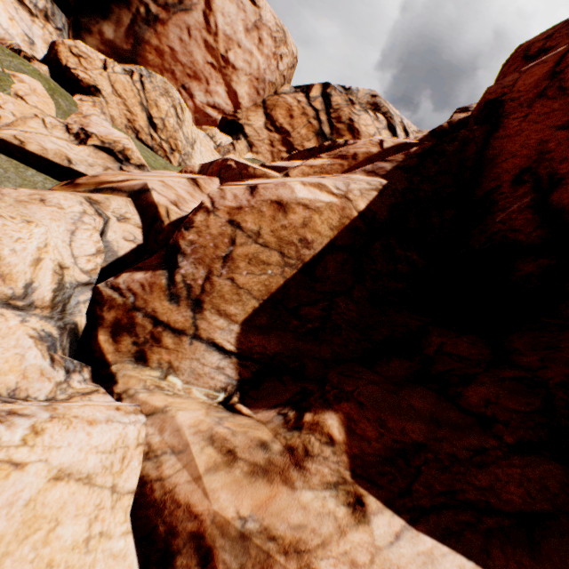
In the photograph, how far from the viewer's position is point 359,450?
445 centimetres

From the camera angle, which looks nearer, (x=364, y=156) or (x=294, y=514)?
(x=294, y=514)

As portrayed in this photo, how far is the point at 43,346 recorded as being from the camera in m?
5.20

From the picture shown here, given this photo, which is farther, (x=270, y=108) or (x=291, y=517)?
(x=270, y=108)

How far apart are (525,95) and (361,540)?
13.8 metres

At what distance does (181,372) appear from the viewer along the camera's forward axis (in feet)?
19.3

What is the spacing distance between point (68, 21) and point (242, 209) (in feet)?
95.4

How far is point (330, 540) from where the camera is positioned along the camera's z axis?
3.58 metres

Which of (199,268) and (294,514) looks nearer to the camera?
(294,514)

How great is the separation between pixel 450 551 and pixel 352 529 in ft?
3.98

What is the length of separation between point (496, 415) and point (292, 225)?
5.70 meters

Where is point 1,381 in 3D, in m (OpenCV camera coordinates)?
(-4.42, 1.52, 4.44)

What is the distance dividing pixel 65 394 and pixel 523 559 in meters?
7.24

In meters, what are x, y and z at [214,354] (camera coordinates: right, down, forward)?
(-1.54, 1.54, 6.26)

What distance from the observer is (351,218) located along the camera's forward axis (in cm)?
830

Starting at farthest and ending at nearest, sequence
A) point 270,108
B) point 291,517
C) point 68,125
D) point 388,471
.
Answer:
point 270,108 > point 68,125 > point 388,471 > point 291,517

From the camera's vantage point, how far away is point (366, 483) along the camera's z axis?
4.18 metres

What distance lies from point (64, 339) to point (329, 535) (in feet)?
18.8

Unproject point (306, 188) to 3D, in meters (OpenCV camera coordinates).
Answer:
(0.61, -2.67, 7.95)

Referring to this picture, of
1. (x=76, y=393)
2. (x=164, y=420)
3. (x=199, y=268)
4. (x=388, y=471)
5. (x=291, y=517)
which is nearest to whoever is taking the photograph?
(x=291, y=517)

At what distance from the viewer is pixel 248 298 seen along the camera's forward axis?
6898 millimetres

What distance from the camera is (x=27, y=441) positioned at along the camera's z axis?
142 inches

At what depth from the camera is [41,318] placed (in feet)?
18.1
